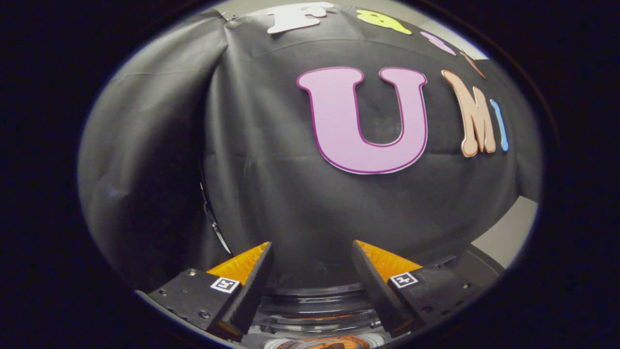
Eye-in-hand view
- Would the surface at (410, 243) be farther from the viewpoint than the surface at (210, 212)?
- Yep
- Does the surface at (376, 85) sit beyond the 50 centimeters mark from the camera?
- Nope
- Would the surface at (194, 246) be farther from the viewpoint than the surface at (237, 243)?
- Nope
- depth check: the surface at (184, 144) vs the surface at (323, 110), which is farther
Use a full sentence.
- Given the surface at (184, 144) and the surface at (323, 110), the farther one from the lens is the surface at (323, 110).
